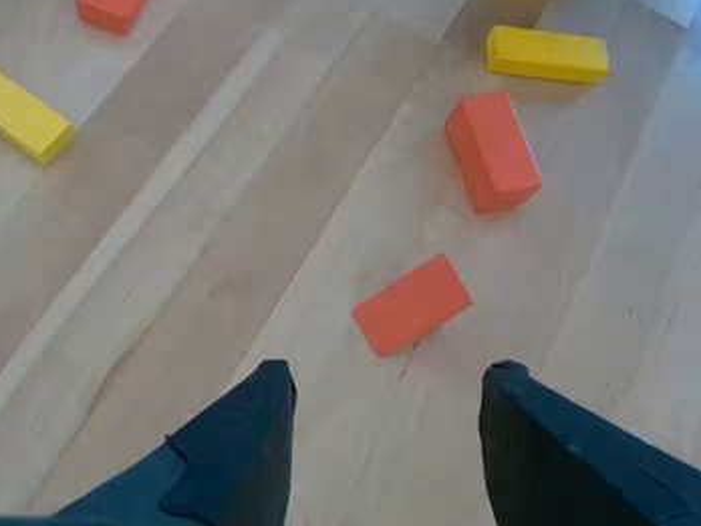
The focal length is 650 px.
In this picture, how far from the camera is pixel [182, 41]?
About 382 mm
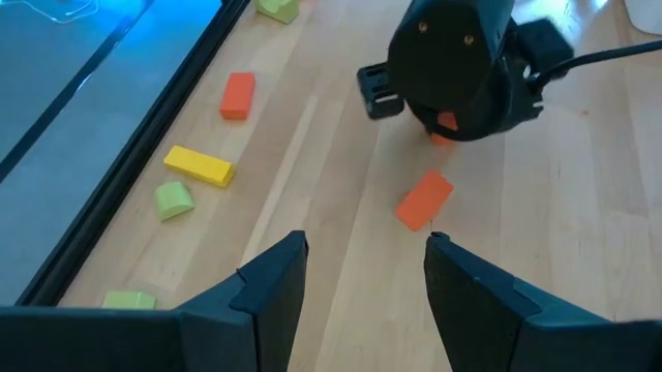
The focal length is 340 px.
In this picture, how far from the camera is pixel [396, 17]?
About 489 mm
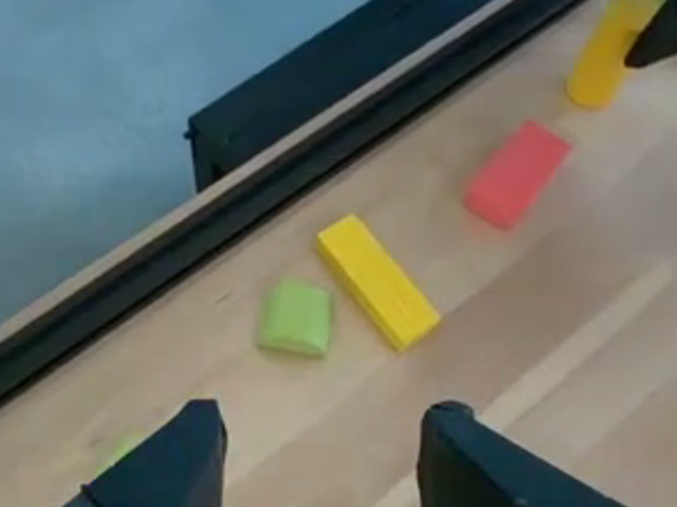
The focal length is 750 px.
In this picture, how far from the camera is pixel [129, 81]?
About 1468 mm
